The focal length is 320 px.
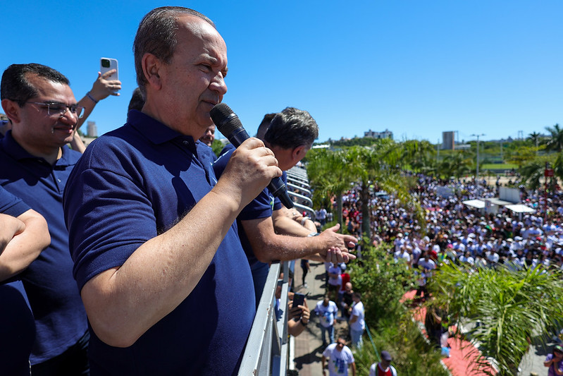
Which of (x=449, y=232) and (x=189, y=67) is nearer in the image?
(x=189, y=67)

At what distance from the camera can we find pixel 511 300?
562 centimetres

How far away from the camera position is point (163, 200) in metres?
1.02

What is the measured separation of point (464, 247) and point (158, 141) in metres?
17.8

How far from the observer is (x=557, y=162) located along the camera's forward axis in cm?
2973

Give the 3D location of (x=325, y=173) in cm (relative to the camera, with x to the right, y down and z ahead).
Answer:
(200, -68, 1464)

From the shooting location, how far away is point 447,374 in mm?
6793

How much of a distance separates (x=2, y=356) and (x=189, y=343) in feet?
3.33

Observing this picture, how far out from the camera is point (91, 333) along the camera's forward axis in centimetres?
121

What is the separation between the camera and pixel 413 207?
1262 centimetres

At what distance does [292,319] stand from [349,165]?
9696 millimetres

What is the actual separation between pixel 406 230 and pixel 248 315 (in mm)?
21224

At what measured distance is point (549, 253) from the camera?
14.7m

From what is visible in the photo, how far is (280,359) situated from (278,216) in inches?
45.0

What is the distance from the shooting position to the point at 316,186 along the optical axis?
59.4 ft

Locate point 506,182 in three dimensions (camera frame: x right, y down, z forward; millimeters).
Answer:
(36049, -901, 51250)

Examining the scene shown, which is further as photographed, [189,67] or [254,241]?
[254,241]

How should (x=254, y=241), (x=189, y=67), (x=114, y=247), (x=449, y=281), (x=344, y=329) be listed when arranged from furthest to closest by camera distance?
(x=344, y=329) > (x=449, y=281) > (x=254, y=241) > (x=189, y=67) > (x=114, y=247)

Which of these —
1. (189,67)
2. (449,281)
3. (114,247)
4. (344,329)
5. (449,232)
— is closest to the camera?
(114,247)

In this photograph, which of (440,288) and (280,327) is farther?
(440,288)

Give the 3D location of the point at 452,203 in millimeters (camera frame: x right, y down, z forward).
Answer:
(16008, 1455, 30094)

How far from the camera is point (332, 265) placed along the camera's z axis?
1130 cm

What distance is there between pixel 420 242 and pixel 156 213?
17.3m
